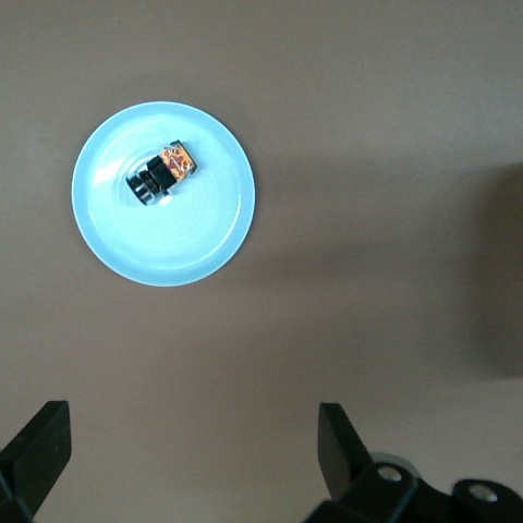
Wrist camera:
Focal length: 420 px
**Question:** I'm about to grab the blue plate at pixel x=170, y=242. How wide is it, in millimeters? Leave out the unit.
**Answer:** 184

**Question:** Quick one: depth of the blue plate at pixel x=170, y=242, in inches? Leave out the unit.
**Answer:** 17.7

